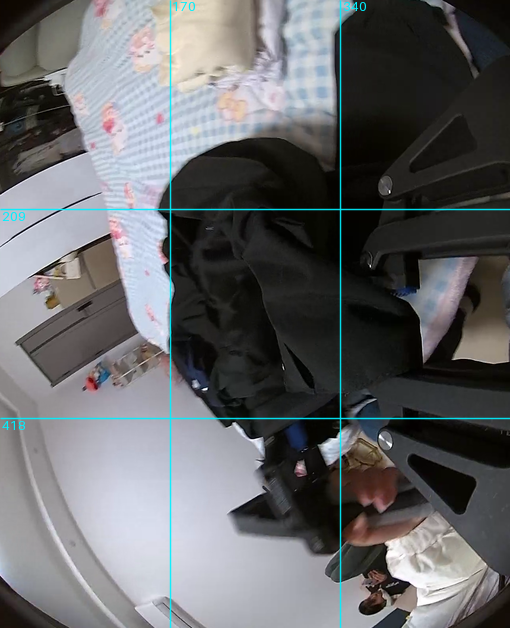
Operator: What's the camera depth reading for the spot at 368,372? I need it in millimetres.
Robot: 73
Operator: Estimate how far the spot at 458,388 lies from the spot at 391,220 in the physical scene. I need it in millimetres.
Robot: 57
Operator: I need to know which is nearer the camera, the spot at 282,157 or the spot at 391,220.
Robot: spot at 391,220
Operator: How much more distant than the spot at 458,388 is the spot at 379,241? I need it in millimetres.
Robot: 33
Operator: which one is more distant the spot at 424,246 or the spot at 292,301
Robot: spot at 292,301
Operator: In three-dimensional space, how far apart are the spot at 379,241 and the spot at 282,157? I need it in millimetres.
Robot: 127
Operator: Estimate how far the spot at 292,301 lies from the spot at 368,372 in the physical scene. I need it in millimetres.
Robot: 40
